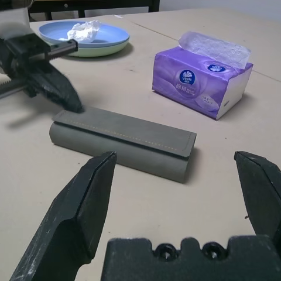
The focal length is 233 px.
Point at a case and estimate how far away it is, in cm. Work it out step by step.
Location: (124, 144)
Opposite edges: (52, 123), (188, 158)
Span in pixels = sqrt((188 - 52)^2 + (158 - 123)^2) = 140 px
Physical span ≈ 15.2 cm
Distance from the camera = focal length * physical span / span in pixels = 233 * 15.2 / 140 = 25.3 cm
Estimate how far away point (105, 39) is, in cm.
55.2
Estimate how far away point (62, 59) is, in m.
0.455
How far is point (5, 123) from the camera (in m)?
0.277
